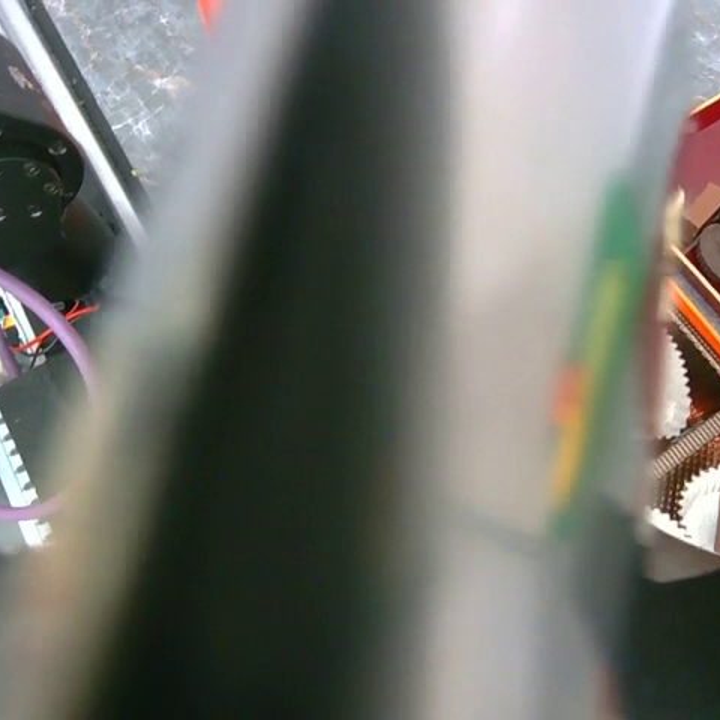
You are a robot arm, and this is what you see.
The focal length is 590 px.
<question>Where would you grab the white paper cup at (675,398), its right or left side, to pull it in toward the middle of the image?
A) right
B) left</question>
<answer>B)</answer>
<question>Seen from the wrist camera, if the arm fetches the white paper cup and brings it back to the gripper's starting point, is the trip back a move to the left?
A) no
B) yes</question>
<answer>B)</answer>
